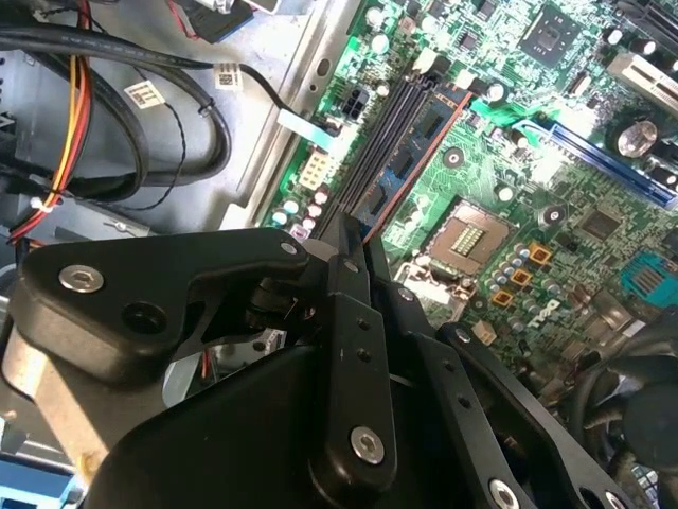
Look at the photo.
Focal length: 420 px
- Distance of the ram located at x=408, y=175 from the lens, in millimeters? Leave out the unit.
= 154
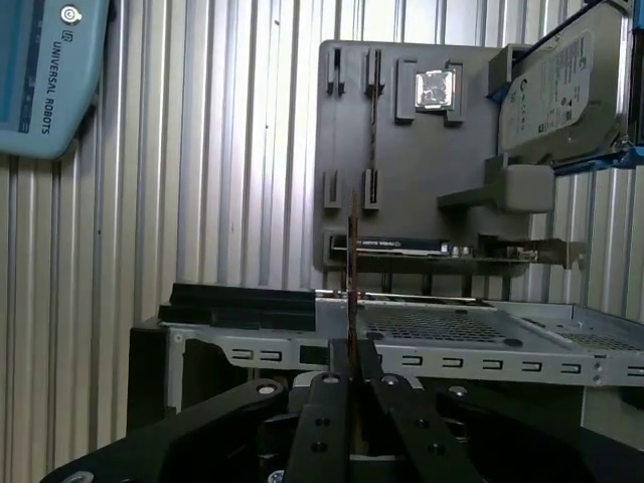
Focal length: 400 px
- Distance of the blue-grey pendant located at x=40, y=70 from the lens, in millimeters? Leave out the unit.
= 335
